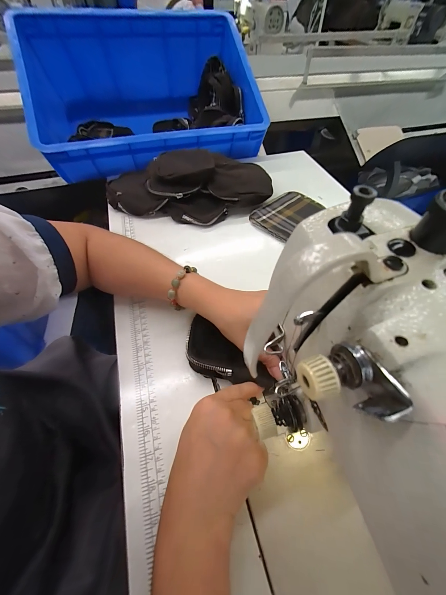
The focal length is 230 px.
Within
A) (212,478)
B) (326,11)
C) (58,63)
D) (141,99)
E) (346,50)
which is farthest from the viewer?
(326,11)

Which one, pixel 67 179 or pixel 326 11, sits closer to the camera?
pixel 67 179

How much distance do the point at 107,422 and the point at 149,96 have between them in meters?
0.880

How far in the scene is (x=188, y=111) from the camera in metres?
0.777

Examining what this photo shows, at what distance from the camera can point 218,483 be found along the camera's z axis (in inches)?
6.65

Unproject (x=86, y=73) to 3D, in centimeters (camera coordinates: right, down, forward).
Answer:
(-35.8, -58.8, 64.7)

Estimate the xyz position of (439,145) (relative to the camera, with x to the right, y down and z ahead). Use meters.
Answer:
(0.833, -0.578, 0.859)

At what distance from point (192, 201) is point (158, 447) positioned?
16.72 inches

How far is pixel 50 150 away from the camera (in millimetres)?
492

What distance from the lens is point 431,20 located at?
5.319 ft

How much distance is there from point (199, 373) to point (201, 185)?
1.211 ft

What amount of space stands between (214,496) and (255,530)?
0.083m

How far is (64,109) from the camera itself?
0.680m

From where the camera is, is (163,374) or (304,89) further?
(304,89)

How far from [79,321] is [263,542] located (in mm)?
783

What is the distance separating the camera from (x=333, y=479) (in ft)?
0.717

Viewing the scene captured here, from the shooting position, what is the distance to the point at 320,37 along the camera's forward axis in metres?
1.144

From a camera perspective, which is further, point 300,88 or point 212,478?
point 300,88

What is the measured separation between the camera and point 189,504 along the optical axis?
16.7cm

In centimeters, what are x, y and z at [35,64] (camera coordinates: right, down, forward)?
(-45.7, -56.6, 60.7)

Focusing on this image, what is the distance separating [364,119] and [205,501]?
1343 mm

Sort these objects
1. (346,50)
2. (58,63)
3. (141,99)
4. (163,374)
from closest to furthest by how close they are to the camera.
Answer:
(163,374) < (58,63) < (141,99) < (346,50)

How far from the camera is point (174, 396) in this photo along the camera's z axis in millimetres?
276
